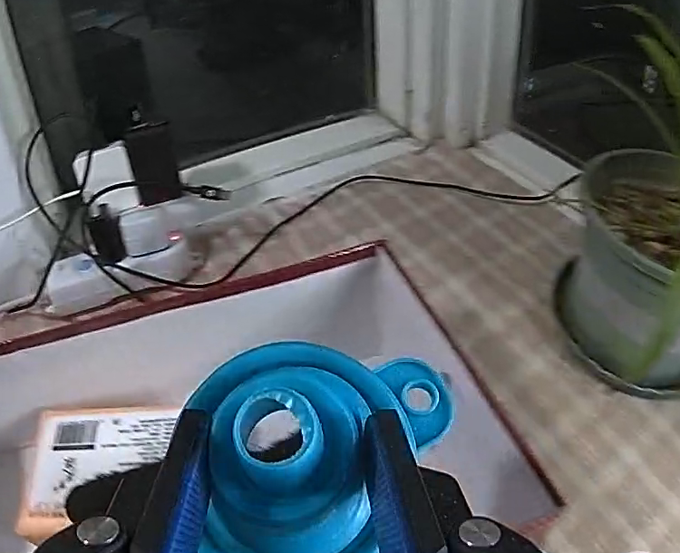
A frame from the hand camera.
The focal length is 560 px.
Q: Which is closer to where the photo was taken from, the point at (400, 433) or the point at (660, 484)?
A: The point at (400, 433).
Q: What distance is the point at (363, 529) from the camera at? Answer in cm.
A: The camera is 11.5 cm from the point at (363, 529).
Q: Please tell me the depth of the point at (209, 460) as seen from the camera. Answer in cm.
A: Looks like 10.8 cm.
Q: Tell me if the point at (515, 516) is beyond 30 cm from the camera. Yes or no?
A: no
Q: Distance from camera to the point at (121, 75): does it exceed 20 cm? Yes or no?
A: yes
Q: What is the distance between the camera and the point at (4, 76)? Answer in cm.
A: 34.6 cm from the camera.
